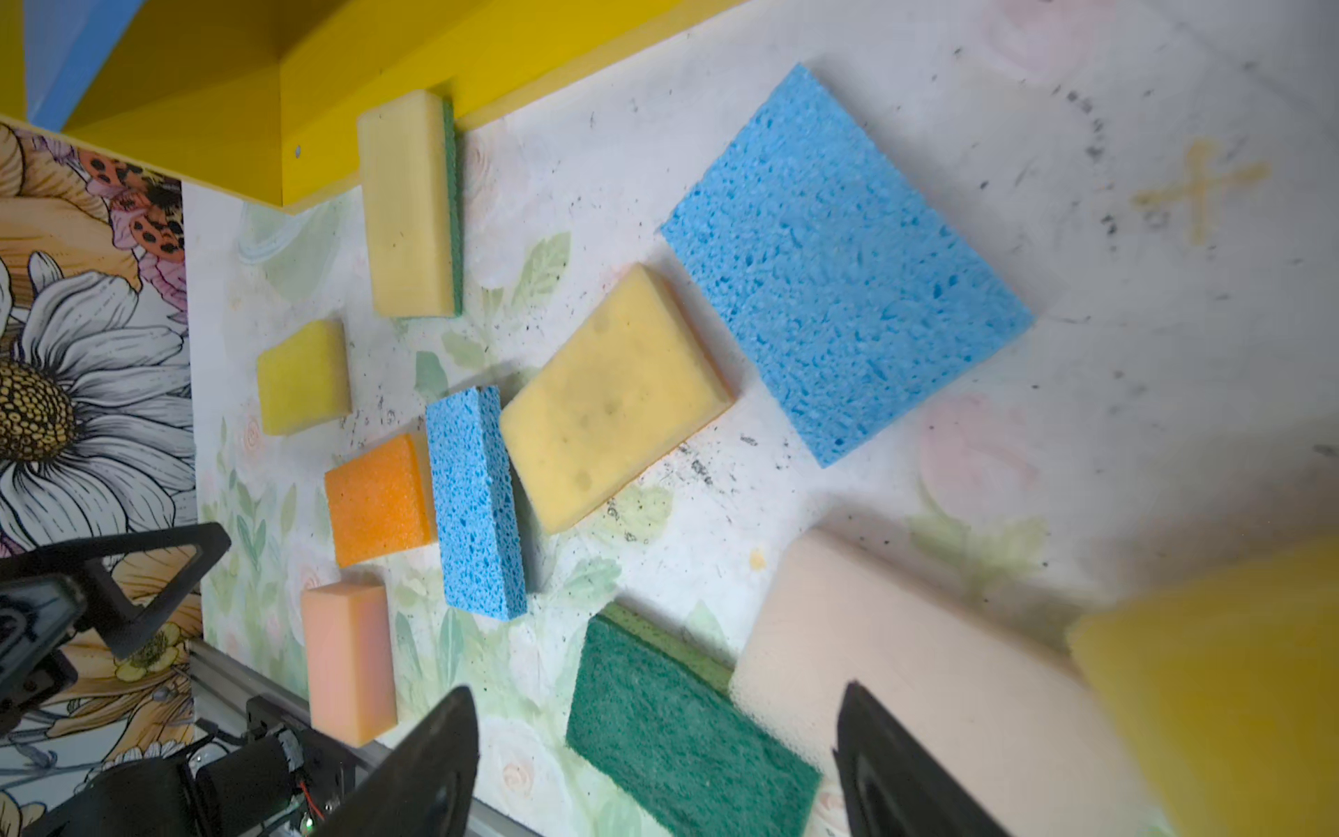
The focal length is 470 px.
Which way across the photo must the light blue sponge near (862,306) be dragged so that it reaches the yellow sponge near (304,367)? Answer right or left. -> Left
would the yellow sponge near (304,367) travel farther from the camera or closer to it on its way to the light blue sponge near (862,306)? -> Closer
